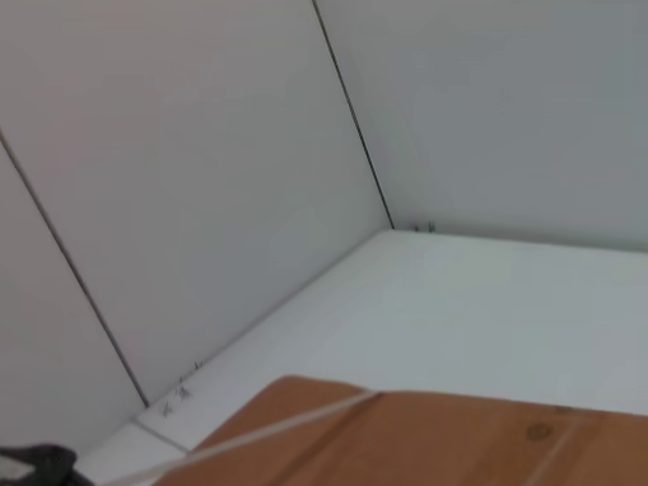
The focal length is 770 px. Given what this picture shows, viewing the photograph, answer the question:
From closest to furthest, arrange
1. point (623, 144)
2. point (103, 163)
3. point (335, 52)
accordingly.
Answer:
1. point (623, 144)
2. point (103, 163)
3. point (335, 52)

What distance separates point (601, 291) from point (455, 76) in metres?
0.288

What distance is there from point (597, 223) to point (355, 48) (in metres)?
0.369

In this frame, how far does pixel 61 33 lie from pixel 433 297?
0.479 metres

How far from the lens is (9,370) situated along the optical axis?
78.7 cm

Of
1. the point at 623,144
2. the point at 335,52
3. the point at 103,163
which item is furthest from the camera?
the point at 335,52

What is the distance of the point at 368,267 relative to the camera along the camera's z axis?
0.984 meters

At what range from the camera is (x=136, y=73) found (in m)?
0.840

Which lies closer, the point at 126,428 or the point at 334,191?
the point at 126,428

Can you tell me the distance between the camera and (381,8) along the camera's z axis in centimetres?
89.9

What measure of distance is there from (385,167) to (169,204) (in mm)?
311

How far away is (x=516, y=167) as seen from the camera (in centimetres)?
85.7

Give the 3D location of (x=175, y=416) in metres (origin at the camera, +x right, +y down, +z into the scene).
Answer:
(-0.161, 0.188, 0.838)

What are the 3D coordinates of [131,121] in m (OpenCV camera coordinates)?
(-0.211, -0.133, 0.843)

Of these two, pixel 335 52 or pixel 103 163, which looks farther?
pixel 335 52

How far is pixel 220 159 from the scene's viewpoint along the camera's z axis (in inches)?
36.16

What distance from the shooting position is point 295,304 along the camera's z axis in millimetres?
969

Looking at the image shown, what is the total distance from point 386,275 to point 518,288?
19.1cm

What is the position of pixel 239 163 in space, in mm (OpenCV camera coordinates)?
(-102, -97, 936)

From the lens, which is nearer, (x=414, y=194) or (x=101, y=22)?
(x=101, y=22)

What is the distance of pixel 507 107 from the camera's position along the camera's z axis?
82.5cm

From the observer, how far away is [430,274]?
904 mm

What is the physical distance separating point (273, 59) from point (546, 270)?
1.360 feet
